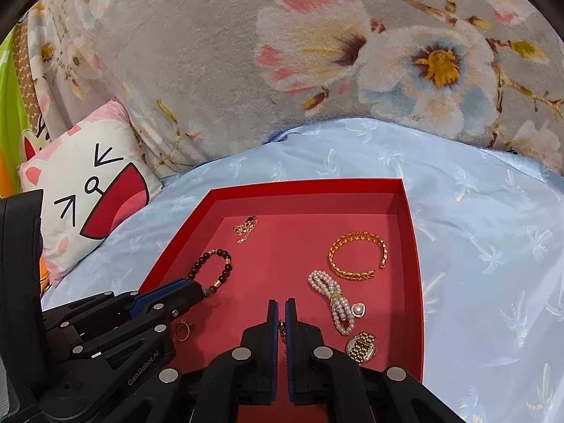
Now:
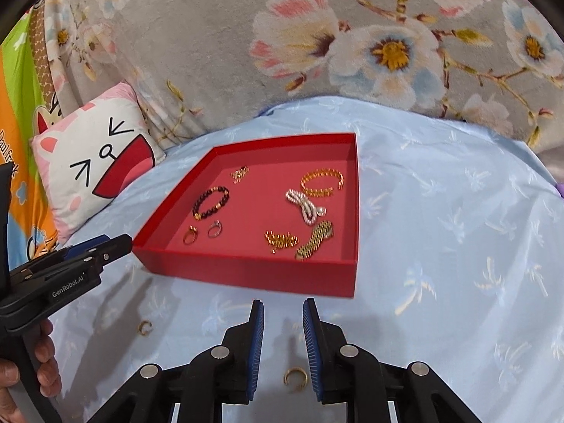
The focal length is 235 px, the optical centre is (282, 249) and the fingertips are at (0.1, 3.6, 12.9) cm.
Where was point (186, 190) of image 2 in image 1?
[182, 249]
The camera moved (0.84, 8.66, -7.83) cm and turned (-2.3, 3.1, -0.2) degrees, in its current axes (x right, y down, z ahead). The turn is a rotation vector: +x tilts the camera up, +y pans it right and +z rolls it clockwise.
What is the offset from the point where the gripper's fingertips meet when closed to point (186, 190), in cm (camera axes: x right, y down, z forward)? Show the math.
Match in image 1: (182, 249)
Lens distortion: too large to triangulate
Depth ≈ 31.8 cm
Right of the camera ≈ -14.2 cm
Down from the camera ≈ -8.7 cm
Offset = (right, down, depth) - fingertips = (-14.2, -8.7, 31.8) - (0.1, 3.6, 12.9) = (-14.3, -12.3, 18.9) cm
Is that point where the fingertips would close? no
